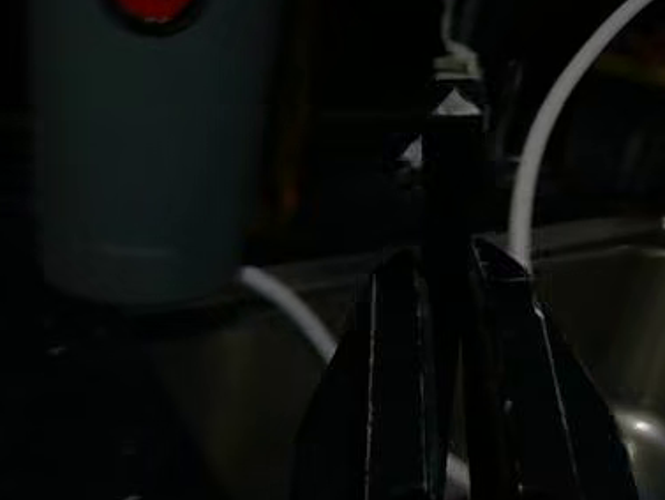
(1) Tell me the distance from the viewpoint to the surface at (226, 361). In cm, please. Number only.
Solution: 42.1
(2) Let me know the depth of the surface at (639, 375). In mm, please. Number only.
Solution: 641
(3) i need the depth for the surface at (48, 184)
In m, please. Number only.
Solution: 0.343
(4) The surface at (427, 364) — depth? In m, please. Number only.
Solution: 0.080
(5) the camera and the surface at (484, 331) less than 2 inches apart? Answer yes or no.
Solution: no
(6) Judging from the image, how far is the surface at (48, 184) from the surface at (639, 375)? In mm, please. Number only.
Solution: 526
